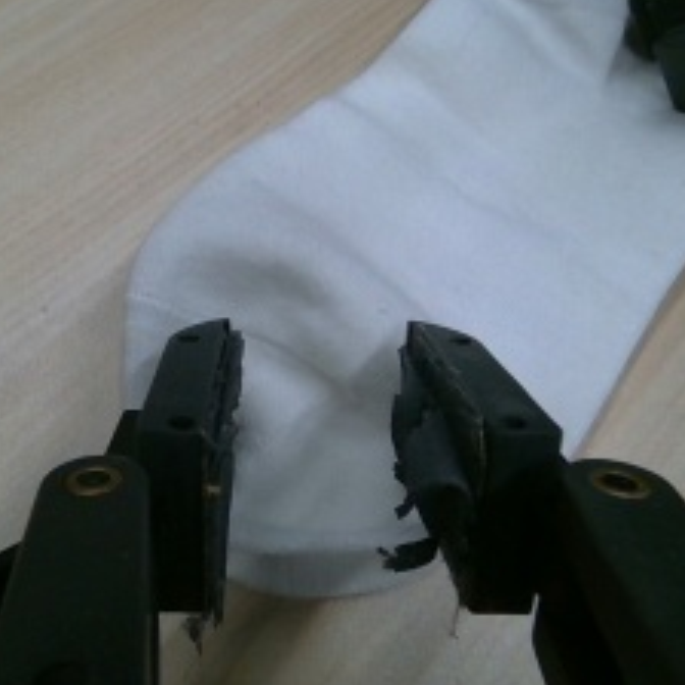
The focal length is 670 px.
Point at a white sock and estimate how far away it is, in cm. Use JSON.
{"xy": [469, 240], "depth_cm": 12.9}
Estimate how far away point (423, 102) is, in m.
0.148
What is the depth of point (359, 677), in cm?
10.5
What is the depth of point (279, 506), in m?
0.096
